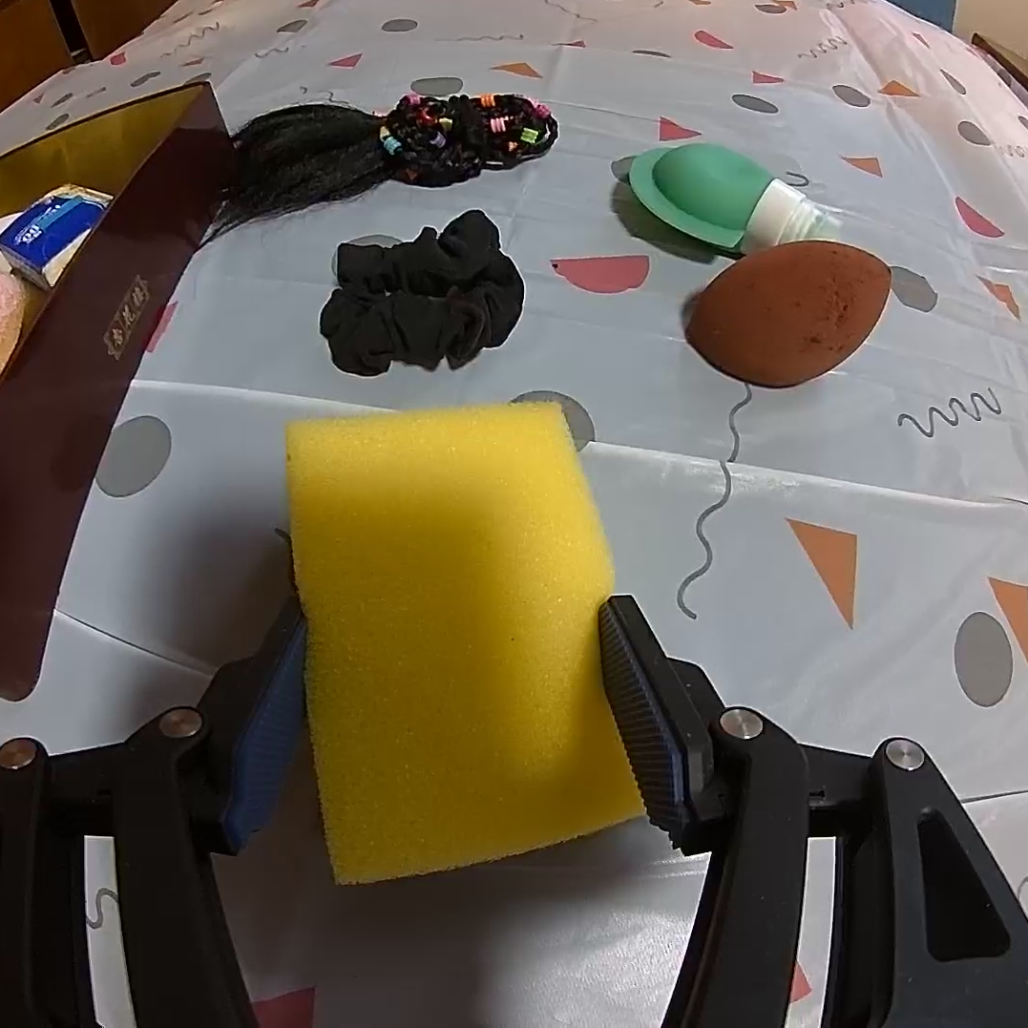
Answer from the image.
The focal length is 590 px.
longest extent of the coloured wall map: not in view
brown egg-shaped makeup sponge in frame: yes
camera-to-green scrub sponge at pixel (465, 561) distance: no green scrub sponge in this image
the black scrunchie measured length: 69 millimetres
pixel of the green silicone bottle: (702, 189)
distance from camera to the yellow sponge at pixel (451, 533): 124 millimetres
